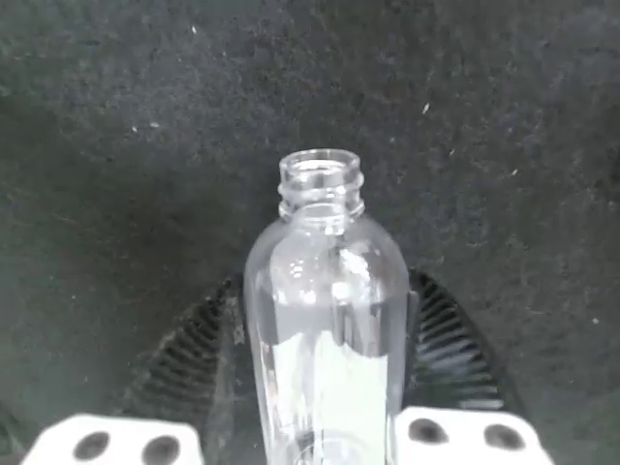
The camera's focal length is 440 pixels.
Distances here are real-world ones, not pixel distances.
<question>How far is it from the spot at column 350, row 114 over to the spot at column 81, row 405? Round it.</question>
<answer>6 inches.</answer>
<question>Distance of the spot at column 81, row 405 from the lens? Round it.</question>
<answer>7 inches.</answer>
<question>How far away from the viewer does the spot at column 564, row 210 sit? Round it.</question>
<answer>5 inches.</answer>
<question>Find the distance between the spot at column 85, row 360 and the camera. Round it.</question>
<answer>6 inches.</answer>
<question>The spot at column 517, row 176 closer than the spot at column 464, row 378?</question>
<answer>No.</answer>
